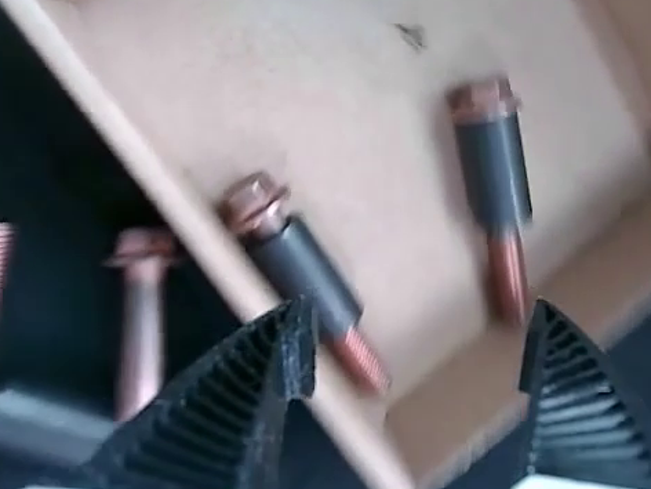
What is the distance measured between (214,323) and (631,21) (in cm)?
17.7

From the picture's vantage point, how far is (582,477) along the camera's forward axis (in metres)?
0.088

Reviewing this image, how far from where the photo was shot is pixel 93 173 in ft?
0.615

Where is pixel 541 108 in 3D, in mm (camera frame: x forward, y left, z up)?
(217, -76, 48)

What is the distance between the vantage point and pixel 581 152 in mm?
223

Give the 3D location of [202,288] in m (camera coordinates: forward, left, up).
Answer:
(0.202, 0.039, -0.014)

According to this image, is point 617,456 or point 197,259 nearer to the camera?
point 617,456

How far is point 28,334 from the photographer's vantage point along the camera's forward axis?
0.628 feet

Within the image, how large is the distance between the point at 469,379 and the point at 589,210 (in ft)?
0.253

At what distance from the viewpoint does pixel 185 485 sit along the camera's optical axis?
0.284 ft

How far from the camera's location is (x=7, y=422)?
7.19 inches

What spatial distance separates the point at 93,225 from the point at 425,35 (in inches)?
4.77

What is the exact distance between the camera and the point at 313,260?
0.633 ft

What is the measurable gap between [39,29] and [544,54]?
160 mm

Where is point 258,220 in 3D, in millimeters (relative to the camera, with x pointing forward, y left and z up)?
(185, 20, 7)

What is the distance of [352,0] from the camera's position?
0.195 metres

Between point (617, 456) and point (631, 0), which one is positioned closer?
point (617, 456)

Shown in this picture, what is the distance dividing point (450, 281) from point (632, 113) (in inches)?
3.68

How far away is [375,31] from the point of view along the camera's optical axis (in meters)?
0.199

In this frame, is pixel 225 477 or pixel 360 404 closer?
pixel 225 477
